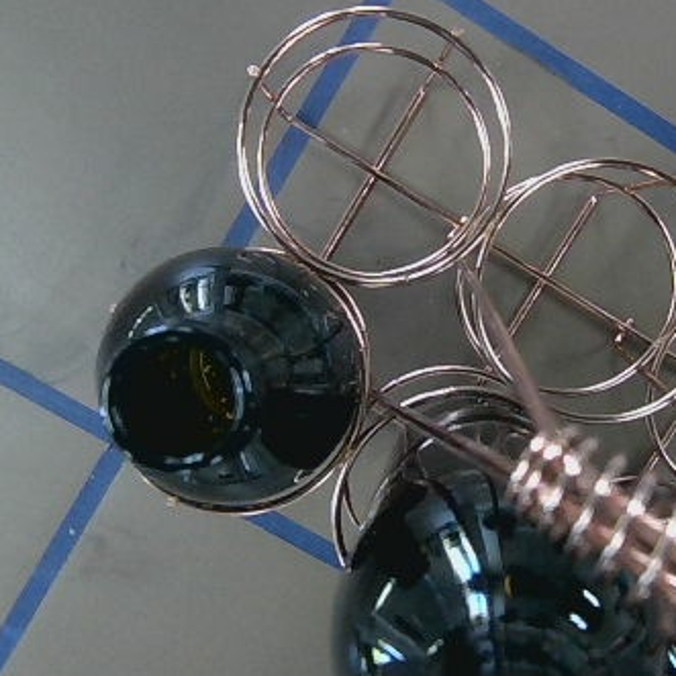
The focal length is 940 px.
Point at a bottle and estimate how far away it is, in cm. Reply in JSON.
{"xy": [233, 354], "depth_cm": 17.2}
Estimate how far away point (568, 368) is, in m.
0.422
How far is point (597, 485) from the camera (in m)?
0.183
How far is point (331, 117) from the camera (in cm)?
40.4
